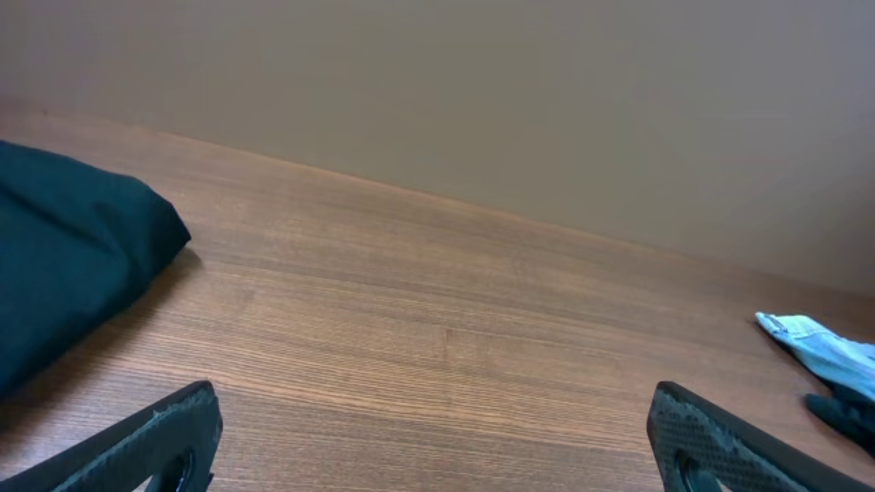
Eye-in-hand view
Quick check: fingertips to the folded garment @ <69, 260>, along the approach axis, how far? 17.6 cm
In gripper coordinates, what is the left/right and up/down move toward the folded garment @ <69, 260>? 23.5 cm to the left and 5.8 cm down
